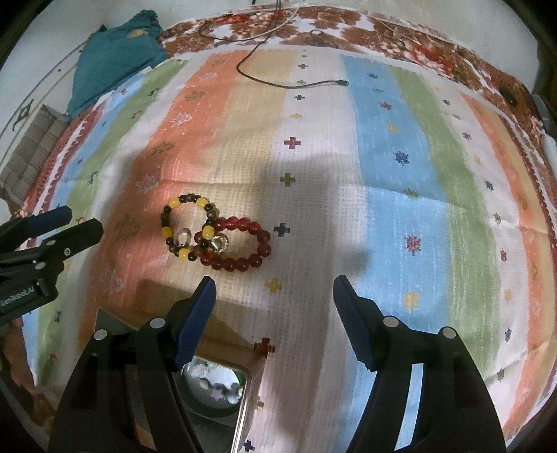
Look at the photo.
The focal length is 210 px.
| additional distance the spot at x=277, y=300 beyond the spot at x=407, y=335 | 4.8 inches. |
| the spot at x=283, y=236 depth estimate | 8.2 inches. |
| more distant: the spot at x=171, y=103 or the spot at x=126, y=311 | The spot at x=171, y=103. |
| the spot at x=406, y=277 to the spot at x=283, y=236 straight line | 5.1 inches. |
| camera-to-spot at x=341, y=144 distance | 9.6 inches. |
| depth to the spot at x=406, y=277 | 7.1 inches. |
